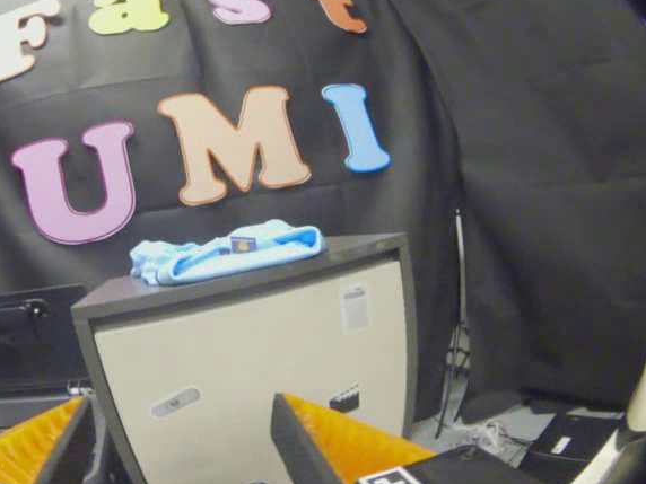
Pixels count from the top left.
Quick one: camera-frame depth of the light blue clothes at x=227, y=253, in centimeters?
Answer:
I'd estimate 38.1 cm.
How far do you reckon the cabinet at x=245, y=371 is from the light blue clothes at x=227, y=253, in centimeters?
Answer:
They're about 14.9 cm apart.
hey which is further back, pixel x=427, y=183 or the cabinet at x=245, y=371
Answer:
Pixel x=427, y=183 is deeper.
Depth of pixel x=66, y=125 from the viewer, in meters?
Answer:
It's 0.684 m away.
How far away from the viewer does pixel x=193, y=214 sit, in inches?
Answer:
It's 32.3 in away.
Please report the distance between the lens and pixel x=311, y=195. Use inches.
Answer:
The depth is 37.3 in.
